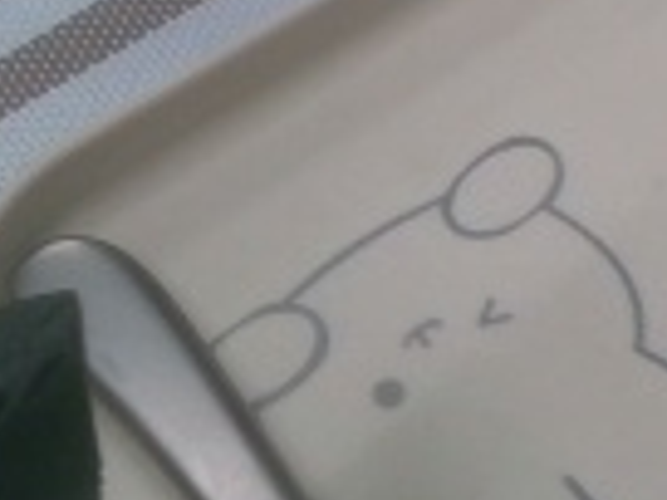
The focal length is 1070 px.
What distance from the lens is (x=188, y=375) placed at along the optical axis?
157 mm

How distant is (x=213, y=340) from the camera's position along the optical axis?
160mm

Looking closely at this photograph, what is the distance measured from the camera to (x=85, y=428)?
0.308ft

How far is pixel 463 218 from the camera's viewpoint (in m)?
0.167

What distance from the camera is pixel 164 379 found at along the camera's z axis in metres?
0.157

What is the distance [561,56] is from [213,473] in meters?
0.090

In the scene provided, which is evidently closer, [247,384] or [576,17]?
[247,384]

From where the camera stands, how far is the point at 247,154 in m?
0.173

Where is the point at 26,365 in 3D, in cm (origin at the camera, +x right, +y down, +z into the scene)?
(-2.4, 0.9, 8.6)

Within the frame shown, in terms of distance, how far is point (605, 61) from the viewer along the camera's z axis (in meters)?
0.179

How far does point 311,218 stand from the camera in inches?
6.61

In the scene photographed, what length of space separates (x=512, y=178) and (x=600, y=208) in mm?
15

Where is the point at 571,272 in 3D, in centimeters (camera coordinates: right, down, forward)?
(3.7, 0.3, 16.2)

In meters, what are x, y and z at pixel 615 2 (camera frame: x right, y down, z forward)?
(0.050, -0.043, 0.184)

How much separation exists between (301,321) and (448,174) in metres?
0.034

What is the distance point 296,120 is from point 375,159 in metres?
0.015

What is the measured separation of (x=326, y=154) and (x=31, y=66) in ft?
0.178

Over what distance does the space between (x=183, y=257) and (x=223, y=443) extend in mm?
30

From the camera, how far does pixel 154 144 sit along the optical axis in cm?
17.0
